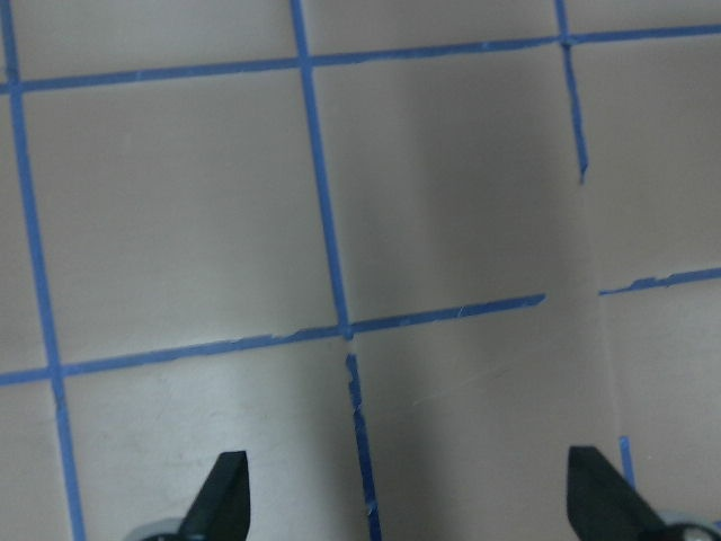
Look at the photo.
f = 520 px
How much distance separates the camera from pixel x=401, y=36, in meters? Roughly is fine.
I'd estimate 0.47 m.
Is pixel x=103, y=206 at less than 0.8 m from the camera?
yes
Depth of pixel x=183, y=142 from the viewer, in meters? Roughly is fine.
Depth: 0.44 m.
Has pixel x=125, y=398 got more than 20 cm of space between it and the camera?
yes
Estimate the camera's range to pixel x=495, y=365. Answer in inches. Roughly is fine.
Maybe 19 in.
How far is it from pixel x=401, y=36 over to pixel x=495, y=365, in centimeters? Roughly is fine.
Around 31 cm.
